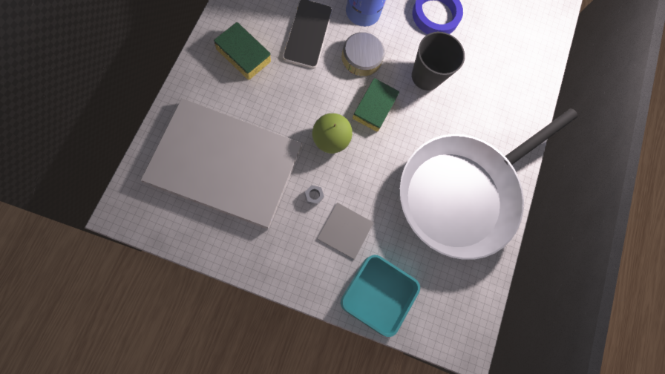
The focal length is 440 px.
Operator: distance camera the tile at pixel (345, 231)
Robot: 826 mm
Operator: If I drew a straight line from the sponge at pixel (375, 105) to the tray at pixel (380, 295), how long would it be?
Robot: 365 mm
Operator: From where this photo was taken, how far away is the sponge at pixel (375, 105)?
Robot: 873 mm
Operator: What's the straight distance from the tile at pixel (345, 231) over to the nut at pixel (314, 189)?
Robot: 97 mm
